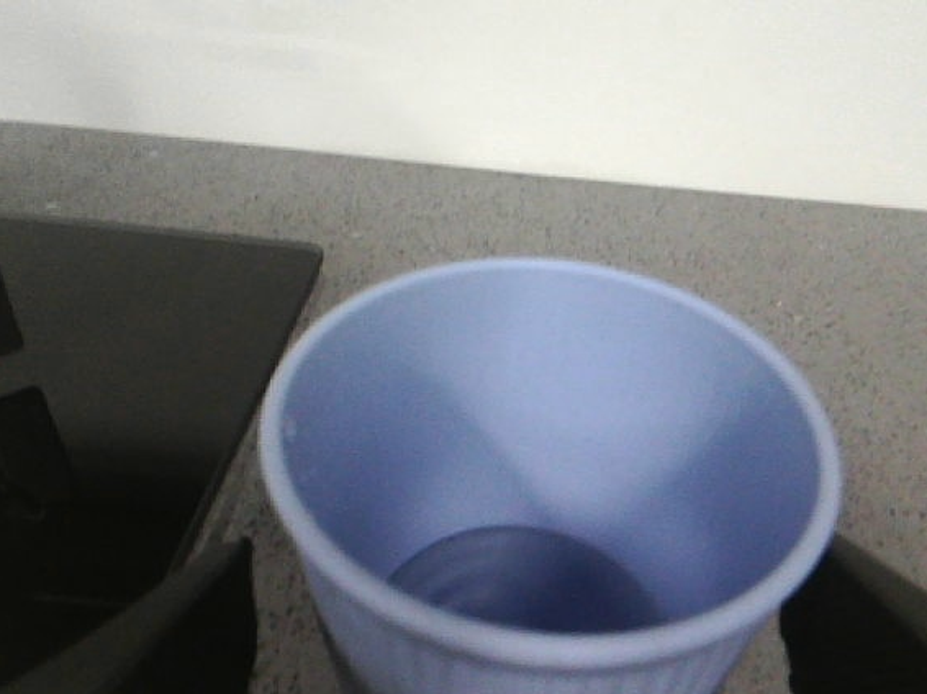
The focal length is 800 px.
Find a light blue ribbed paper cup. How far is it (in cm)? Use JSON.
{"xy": [549, 478], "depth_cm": 16.7}
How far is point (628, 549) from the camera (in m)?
0.16
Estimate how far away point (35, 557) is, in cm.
21.3
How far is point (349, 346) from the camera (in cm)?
13.4
